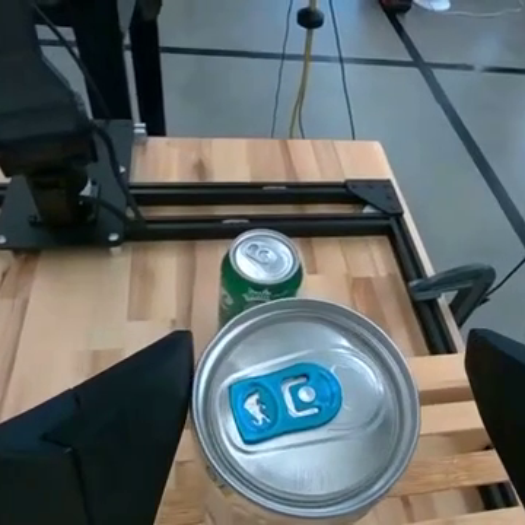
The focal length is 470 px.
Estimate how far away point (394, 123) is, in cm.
227.8
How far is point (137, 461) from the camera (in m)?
0.08
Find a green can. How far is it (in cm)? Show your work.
Pixel: (260, 267)
Endpoints: (221, 284), (296, 253)
Size in the image = sqrt((296 - 221)^2 + (284 - 253)^2) = 81 px
Actual size: about 6.4 cm
Depth = focal length * actual size / size in the image = 470 * 6.4 / 81 = 37.1 cm
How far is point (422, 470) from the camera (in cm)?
23.1
